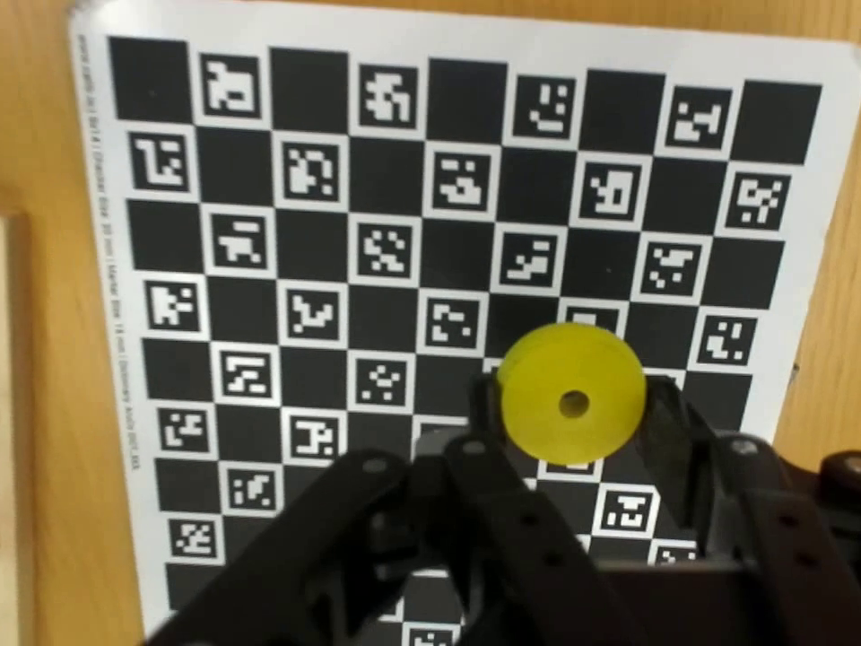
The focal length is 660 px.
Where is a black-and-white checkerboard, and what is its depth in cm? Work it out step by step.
Location: (306, 241)
Edge pixels: (110, 317), (825, 227)
Apparent size = sqrt((825 - 110)^2 + (317 - 227)^2) = 721 px
Real size ≈ 20.1 cm
Distance = focal length * real size / apparent size = 660 * 20.1 / 721 = 18.4 cm
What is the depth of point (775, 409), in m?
0.198
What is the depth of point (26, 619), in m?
0.221
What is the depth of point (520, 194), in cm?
17.6
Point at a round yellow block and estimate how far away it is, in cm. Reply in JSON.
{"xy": [571, 358], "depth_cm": 15.6}
